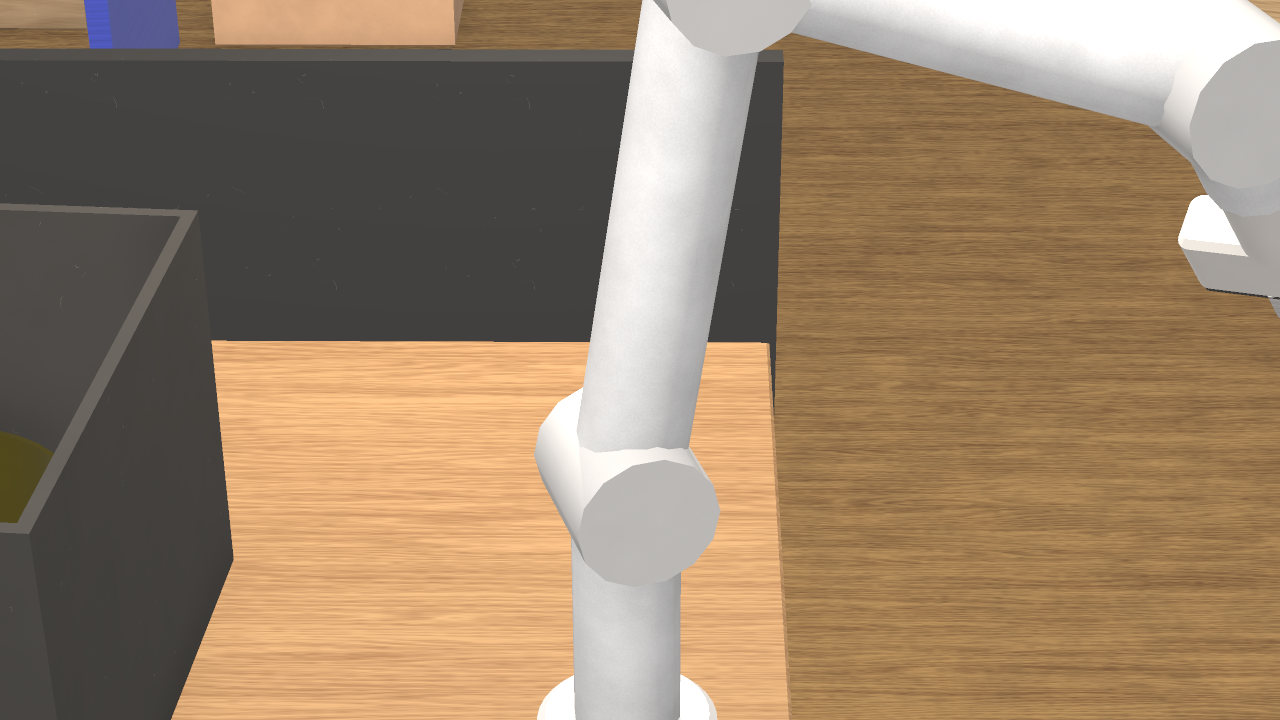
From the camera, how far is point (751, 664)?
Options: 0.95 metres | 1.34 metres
1.34 metres
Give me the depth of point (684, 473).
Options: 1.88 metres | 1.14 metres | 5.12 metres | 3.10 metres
1.14 metres
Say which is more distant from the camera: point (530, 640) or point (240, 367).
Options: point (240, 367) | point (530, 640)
point (240, 367)
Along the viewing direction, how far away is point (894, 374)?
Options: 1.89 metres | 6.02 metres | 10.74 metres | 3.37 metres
3.37 metres
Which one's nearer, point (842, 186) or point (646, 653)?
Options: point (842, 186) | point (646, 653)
point (646, 653)
